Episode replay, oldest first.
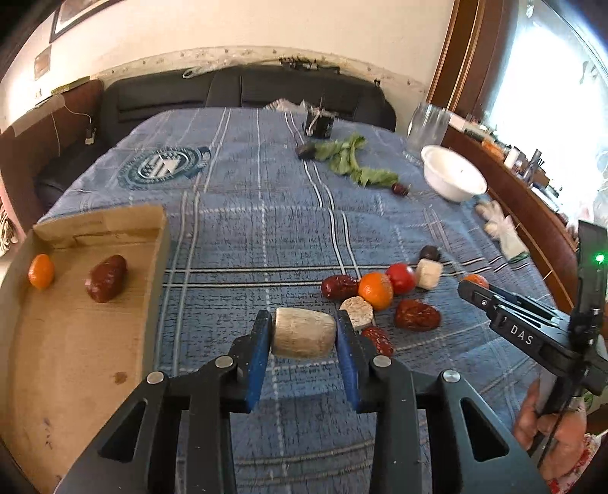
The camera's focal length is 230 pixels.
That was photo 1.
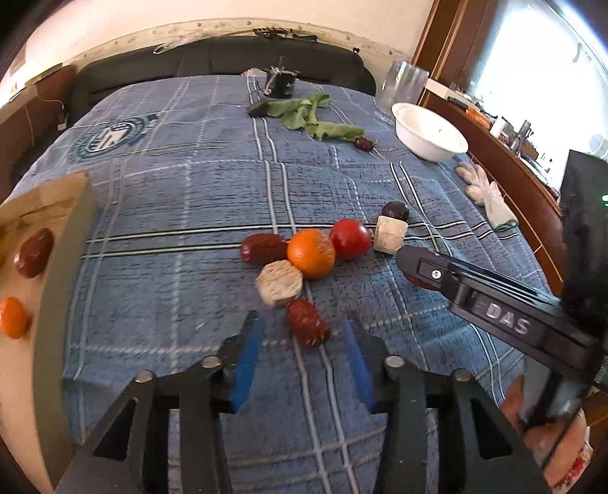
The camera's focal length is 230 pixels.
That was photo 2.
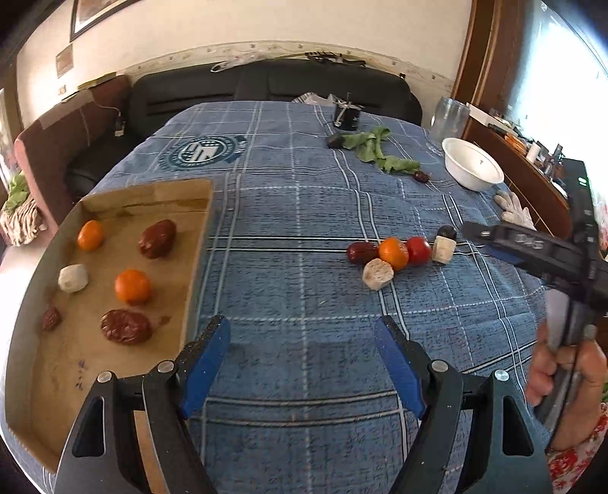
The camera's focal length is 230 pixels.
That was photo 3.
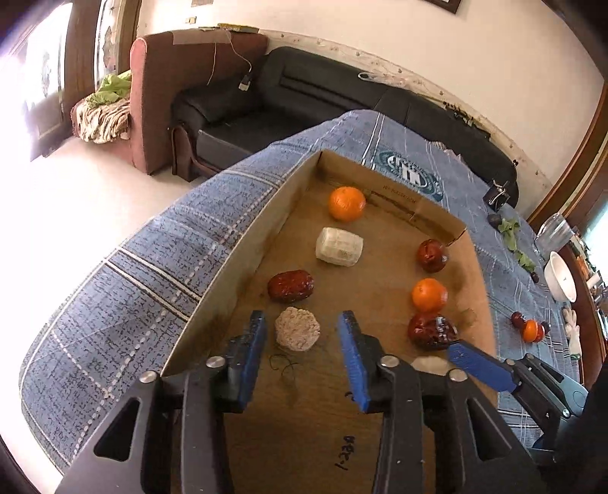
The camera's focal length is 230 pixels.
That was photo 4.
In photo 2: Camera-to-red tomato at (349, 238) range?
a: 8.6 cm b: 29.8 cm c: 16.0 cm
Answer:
c: 16.0 cm
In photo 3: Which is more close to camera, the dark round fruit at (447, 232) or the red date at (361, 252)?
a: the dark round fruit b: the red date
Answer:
b: the red date
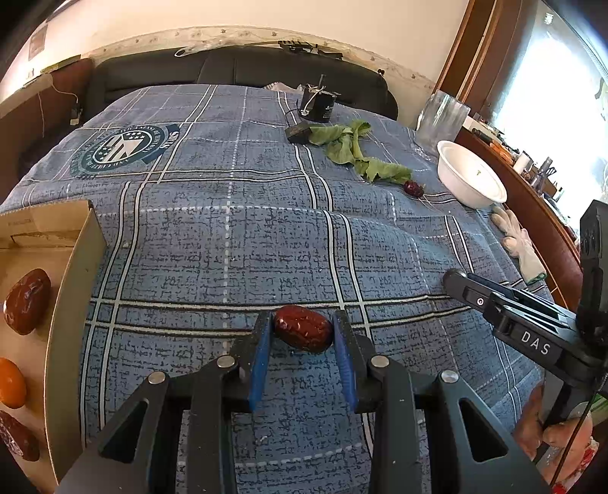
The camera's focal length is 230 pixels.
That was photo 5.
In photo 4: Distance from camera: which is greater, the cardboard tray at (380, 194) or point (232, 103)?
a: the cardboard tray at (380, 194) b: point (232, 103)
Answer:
b: point (232, 103)
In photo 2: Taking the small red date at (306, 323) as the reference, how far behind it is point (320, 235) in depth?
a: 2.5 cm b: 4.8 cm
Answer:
a: 2.5 cm
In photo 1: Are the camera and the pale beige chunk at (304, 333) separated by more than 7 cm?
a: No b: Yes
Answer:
b: Yes
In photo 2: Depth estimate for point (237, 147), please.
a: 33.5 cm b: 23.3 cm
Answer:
b: 23.3 cm
